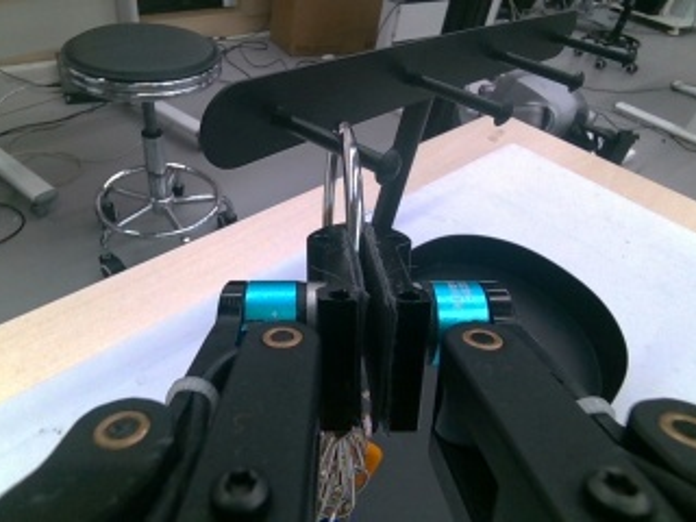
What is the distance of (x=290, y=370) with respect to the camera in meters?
0.066

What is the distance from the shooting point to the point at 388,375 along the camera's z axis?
0.086 metres

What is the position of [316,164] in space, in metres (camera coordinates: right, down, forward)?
(-0.116, -0.347, 1.685)

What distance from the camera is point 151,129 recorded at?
103.9cm

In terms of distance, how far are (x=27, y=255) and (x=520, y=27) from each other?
1263mm

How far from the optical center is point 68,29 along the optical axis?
4.523ft

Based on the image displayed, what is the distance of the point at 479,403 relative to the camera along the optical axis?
0.063m

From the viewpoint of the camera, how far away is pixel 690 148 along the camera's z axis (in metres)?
2.285

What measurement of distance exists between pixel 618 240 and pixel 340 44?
7.526 feet

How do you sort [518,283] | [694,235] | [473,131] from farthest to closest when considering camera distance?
[473,131] → [694,235] → [518,283]

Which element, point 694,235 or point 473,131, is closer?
point 694,235

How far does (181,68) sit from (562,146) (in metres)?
0.680

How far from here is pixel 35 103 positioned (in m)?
1.676

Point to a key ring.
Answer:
[346, 181]

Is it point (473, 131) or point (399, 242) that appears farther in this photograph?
point (473, 131)

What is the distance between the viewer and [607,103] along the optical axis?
2.525 meters

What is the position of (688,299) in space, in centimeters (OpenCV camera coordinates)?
(27.6, 3.1, 40.4)

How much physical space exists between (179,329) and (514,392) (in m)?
0.268
